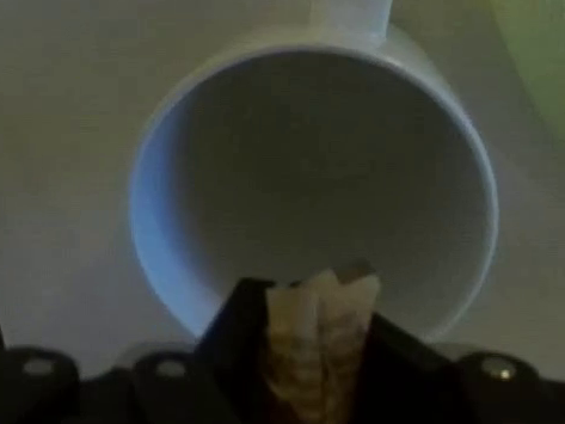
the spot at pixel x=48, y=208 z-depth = 33.0 cm
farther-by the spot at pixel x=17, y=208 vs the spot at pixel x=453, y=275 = 12.3 cm
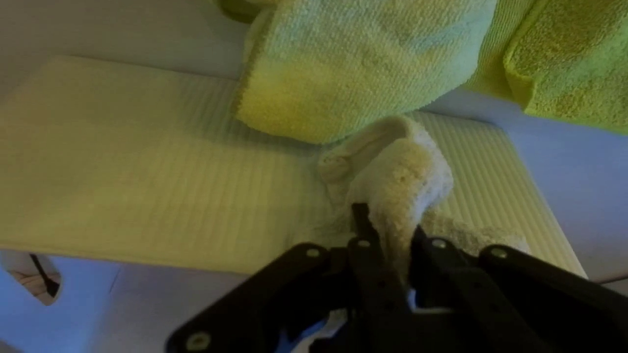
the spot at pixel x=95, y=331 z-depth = 39.1 cm
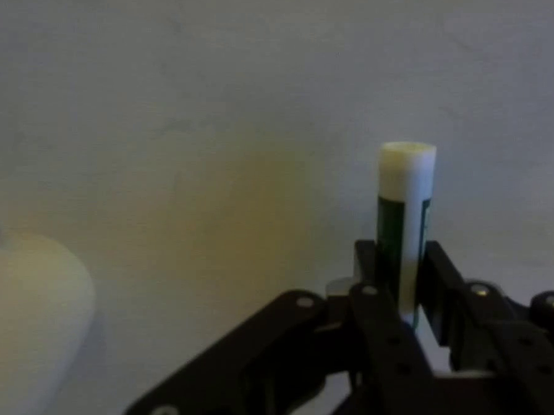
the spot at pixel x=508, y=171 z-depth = 16.9 cm
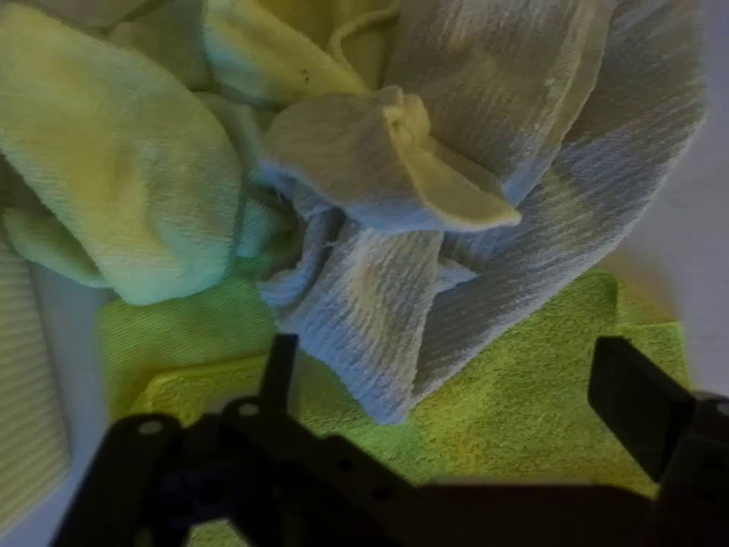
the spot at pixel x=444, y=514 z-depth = 7.8 cm
